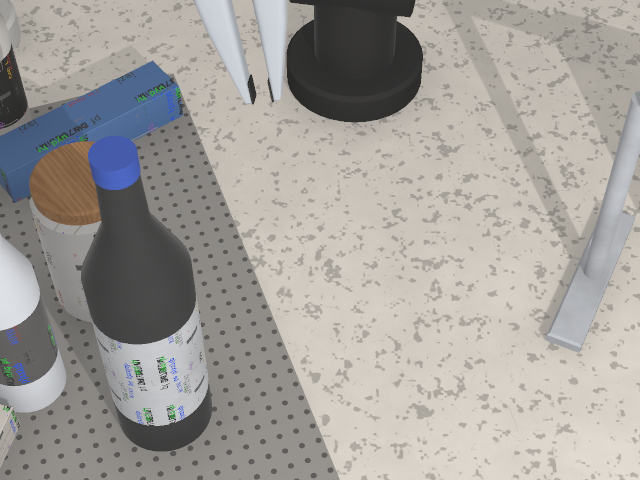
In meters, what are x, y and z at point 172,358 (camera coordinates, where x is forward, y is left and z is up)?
(0.826, 0.105, -0.084)

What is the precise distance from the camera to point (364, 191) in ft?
3.590

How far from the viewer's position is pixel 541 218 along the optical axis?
42.21 inches

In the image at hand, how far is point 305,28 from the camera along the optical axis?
1.190m

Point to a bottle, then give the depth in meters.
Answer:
(144, 309), 0.773 meters

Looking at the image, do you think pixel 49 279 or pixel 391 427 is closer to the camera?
pixel 391 427

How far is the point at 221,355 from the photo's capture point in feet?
3.198

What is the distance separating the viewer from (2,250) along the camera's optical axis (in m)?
0.821

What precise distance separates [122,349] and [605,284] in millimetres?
436

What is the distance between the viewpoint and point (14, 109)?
1.084 meters

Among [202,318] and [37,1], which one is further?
[37,1]

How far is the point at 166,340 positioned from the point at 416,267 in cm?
30.3

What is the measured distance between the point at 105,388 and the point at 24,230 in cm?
19.4

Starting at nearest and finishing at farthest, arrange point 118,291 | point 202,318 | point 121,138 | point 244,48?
point 121,138, point 118,291, point 202,318, point 244,48

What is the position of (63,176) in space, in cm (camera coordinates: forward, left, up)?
(91.0, 20.1, 5.0)

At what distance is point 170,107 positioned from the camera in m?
1.136

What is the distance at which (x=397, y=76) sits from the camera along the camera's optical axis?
3.752ft

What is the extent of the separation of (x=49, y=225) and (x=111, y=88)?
260mm
